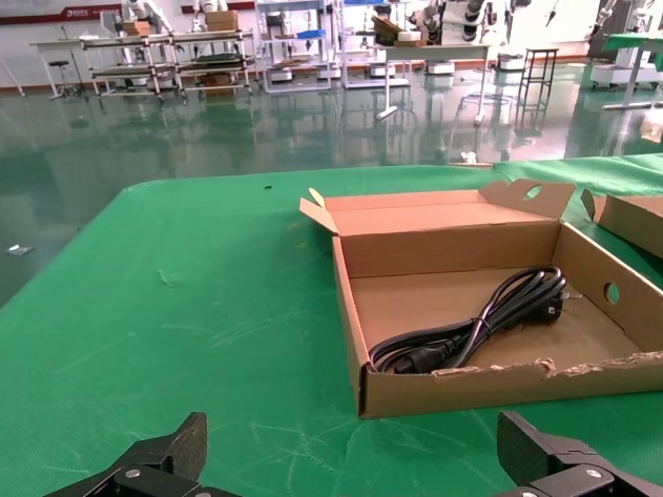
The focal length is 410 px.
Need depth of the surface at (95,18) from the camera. It's 15.0 ft away.
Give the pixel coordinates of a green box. The camera can't see the green box from here.
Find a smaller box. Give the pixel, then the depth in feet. (499,389), 0.9 ft
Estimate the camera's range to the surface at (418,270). Somewhere near 1.5 ft.
